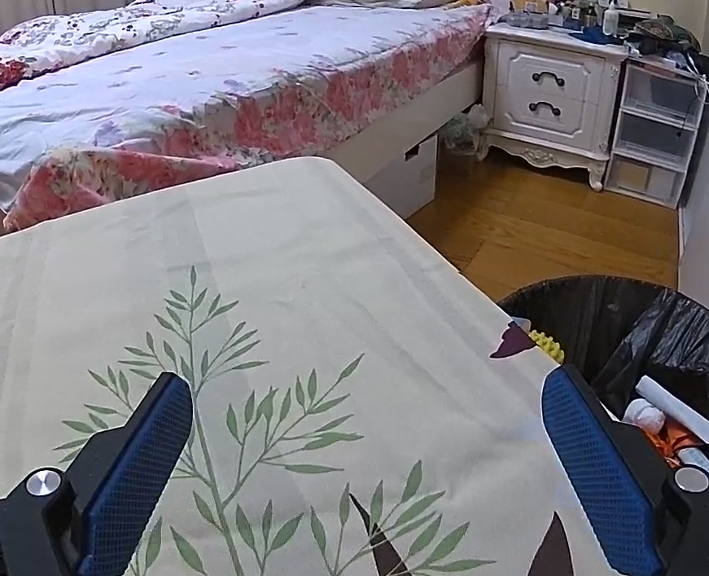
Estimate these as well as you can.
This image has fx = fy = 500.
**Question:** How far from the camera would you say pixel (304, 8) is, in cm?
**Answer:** around 180.0 cm

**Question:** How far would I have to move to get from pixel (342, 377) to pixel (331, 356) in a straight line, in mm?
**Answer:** around 18 mm

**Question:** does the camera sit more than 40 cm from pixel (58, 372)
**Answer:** nope

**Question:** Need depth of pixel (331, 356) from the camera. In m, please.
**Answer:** around 0.283 m

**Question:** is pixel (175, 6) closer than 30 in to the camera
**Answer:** nope

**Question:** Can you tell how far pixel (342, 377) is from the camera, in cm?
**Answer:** around 27.0 cm

